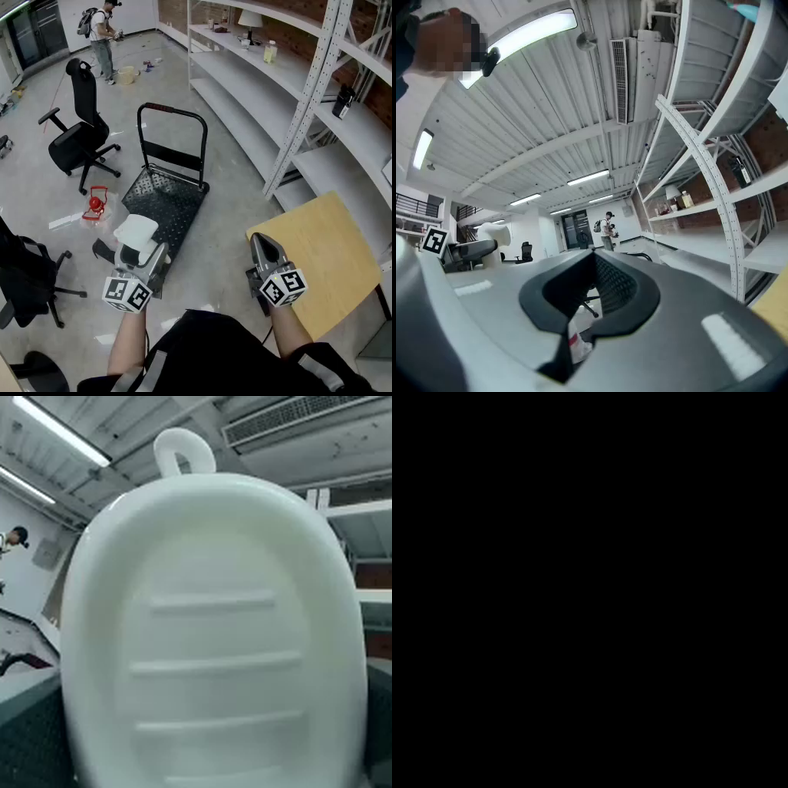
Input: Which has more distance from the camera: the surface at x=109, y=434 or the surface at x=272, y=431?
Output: the surface at x=109, y=434
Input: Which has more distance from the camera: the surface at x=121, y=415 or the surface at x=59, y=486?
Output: the surface at x=59, y=486
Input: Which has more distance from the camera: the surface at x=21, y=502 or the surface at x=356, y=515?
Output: the surface at x=21, y=502
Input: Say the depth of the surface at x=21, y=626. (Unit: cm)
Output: roughly 446 cm
